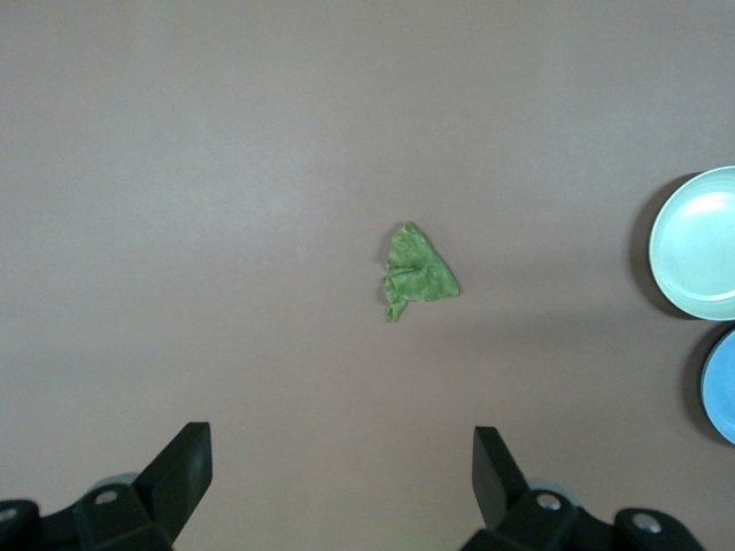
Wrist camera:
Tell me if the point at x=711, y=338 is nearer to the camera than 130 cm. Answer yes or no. yes
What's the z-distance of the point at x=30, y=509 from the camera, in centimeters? 10.1 cm
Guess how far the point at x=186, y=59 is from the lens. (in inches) 22.5 in
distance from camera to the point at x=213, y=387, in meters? 0.626 m
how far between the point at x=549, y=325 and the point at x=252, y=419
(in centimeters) 43.6 cm
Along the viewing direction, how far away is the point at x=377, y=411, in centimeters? 62.6 cm
